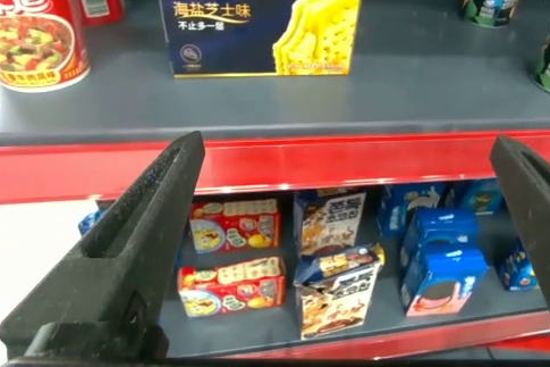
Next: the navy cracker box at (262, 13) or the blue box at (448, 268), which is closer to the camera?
The navy cracker box
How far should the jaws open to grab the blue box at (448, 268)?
Roughly 11 centimeters
